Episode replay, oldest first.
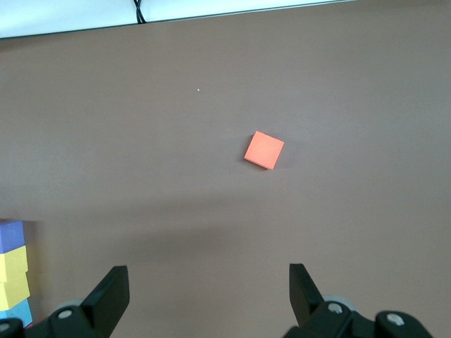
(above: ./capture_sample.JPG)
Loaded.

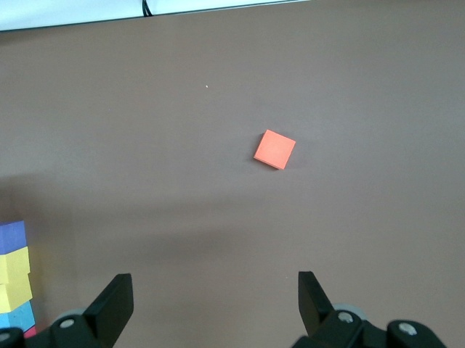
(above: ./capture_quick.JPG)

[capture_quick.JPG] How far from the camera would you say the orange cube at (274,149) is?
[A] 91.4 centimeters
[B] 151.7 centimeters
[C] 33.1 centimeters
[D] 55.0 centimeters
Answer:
D
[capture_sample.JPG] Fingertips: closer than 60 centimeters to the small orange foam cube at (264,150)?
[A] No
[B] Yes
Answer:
B
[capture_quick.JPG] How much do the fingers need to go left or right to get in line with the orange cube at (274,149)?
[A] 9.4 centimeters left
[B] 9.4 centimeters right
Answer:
B
